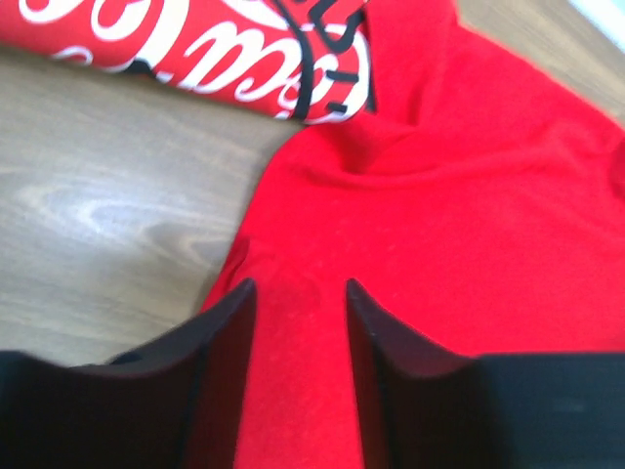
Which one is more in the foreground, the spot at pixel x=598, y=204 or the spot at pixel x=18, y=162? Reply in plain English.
Of the spot at pixel x=598, y=204 and the spot at pixel x=18, y=162, the lower depth value goes to the spot at pixel x=18, y=162.
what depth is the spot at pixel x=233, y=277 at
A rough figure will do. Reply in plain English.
The spot at pixel x=233, y=277 lies at roughly 0.21 m from the camera.
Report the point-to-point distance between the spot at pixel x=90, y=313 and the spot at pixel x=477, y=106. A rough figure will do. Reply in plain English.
Between the spot at pixel x=90, y=313 and the spot at pixel x=477, y=106, the distance is 0.28 m.
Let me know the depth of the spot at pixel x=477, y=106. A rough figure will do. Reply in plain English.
The distance between the lens and the spot at pixel x=477, y=106 is 0.28 m.
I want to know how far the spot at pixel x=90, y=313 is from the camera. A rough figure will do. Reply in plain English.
The range from the camera to the spot at pixel x=90, y=313 is 0.18 m.
